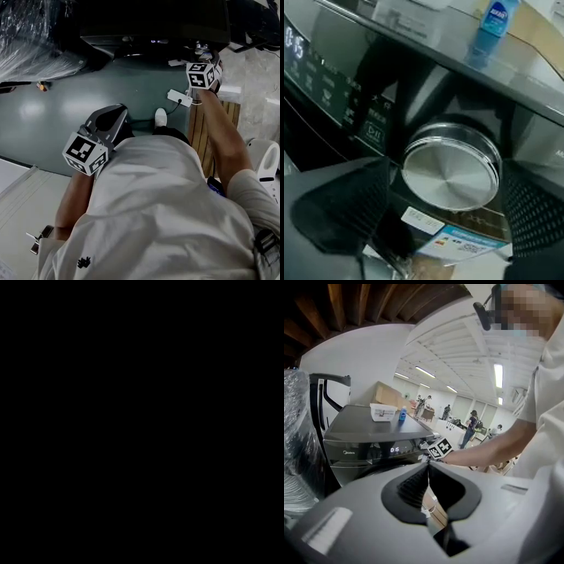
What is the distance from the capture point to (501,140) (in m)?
0.10

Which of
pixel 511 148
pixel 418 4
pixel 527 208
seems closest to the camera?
pixel 527 208

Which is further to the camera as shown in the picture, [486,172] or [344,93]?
[344,93]

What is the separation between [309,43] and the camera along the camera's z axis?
4.67 inches

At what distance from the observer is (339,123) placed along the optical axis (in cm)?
14.6

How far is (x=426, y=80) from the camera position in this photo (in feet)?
0.31

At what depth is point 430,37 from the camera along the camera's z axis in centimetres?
10.4

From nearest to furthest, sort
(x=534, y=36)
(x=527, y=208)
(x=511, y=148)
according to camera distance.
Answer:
1. (x=527, y=208)
2. (x=511, y=148)
3. (x=534, y=36)

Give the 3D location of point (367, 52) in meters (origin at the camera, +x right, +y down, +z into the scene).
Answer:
(-0.039, -0.054, 0.100)

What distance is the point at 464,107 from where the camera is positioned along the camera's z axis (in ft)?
0.31

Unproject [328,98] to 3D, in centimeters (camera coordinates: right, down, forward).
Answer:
(-8.2, -3.1, 13.7)

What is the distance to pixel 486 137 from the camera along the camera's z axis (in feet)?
0.32

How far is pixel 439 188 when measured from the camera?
115 mm

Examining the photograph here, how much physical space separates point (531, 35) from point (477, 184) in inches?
33.25

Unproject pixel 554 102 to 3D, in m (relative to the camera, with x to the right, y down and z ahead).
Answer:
(0.089, -0.020, 0.099)

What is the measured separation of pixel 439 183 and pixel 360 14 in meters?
0.12

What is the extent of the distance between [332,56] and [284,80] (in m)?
0.11

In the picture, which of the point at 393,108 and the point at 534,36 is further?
the point at 534,36

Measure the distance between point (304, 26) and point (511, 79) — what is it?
17.2 centimetres

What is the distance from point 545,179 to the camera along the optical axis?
0.07m

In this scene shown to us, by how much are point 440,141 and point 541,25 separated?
3.035 feet

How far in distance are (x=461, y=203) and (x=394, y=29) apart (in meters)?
0.12

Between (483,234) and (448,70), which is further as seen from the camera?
(483,234)
